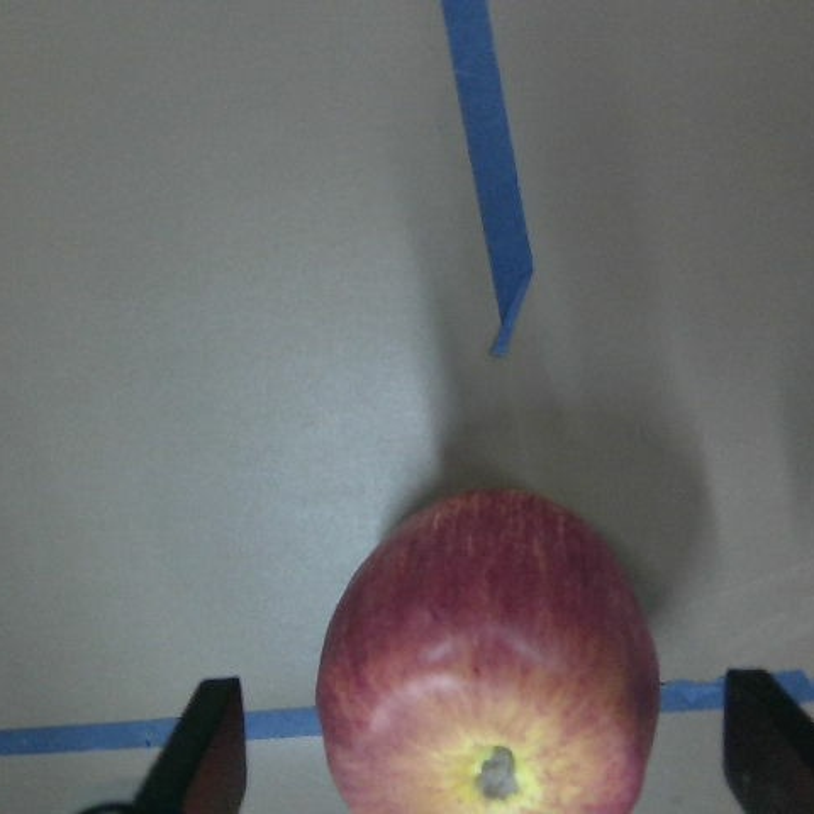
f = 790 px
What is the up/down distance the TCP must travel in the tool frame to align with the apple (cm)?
Up 0.3 cm.
